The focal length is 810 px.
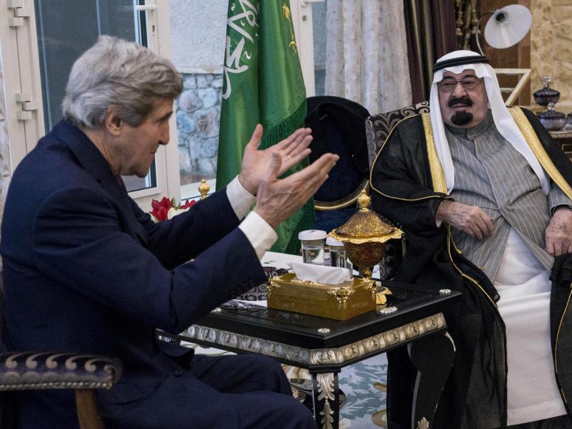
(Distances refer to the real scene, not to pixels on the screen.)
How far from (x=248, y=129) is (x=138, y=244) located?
2.49 meters

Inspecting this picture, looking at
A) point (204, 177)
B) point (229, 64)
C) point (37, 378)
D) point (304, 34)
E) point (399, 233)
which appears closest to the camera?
point (37, 378)

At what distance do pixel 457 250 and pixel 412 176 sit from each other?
0.40 m

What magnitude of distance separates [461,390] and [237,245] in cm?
137

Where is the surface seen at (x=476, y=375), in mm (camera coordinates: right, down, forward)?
(667, 565, 2840)

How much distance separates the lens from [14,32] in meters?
3.46

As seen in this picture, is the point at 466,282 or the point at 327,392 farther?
the point at 466,282

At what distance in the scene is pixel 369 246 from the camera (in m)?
2.45

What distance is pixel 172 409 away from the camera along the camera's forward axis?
68.8 inches

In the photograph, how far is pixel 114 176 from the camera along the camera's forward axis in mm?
1831

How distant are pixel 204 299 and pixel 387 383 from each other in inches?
55.6

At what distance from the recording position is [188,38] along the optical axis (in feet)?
20.5

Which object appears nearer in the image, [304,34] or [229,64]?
[229,64]

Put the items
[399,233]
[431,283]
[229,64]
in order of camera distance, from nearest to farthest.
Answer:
[399,233], [431,283], [229,64]

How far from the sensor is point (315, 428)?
185 cm

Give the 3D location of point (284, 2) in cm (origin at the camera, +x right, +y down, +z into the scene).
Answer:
(-1, -109, 418)

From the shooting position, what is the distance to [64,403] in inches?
68.2

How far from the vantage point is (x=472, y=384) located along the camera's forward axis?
2.84m

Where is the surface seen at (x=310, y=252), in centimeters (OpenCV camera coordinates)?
(9, 13, 283)

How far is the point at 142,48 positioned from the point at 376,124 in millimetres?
1818

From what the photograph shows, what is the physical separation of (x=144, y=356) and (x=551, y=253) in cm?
184

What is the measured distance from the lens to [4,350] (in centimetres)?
181
